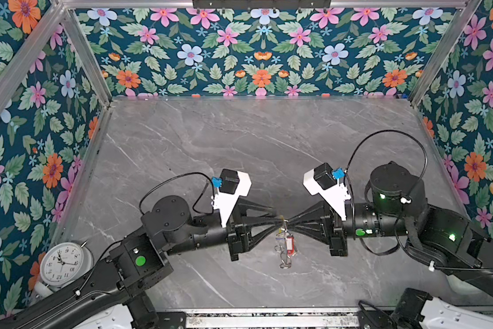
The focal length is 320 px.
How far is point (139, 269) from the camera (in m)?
0.50
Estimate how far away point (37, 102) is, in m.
0.89
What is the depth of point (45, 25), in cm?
86.5
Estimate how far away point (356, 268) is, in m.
0.85
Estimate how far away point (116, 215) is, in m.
0.94
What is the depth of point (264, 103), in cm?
122.0
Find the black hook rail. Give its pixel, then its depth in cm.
(277, 3), 93.3 cm
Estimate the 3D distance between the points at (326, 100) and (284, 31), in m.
0.33
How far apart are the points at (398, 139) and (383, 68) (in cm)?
26.0
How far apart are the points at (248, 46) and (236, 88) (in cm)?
19.4
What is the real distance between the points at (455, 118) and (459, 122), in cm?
2.2
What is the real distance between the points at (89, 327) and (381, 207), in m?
0.55
